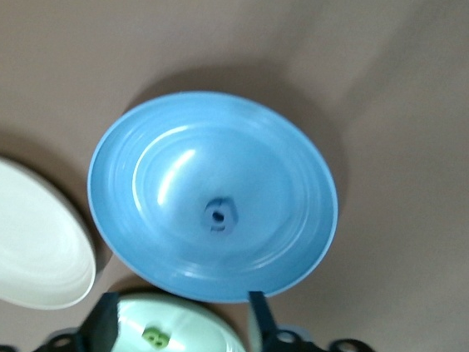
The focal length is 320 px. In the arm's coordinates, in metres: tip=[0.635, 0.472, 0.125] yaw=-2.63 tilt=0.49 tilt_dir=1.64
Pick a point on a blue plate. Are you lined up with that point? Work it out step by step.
Blue plate: at (213, 197)
Where the gripper would land: (223, 183)
Offset right in the picture ≈ -0.008 m
Offset up in the picture ≈ -0.015 m
Picture right, in the arm's axes = (cos(yaw), sin(yaw)) = (cos(-2.63), sin(-2.63)) = (-0.872, -0.490)
Picture up, in the arm's axes = (-sin(yaw), cos(yaw)) = (0.490, -0.872)
Move = offset right * picture right + offset up * picture up = -0.008 * (-0.872, -0.490) + (-0.015) * (0.490, -0.872) = (0.000, 0.017) m
New position = tip + move = (0.635, 0.472) + (0.000, 0.017) = (0.635, 0.489) m
Distance to move = sqrt(0.000^2 + 0.017^2) = 0.017 m
Lined up (within 0.02 m)? 0.017 < 0.02, so yes
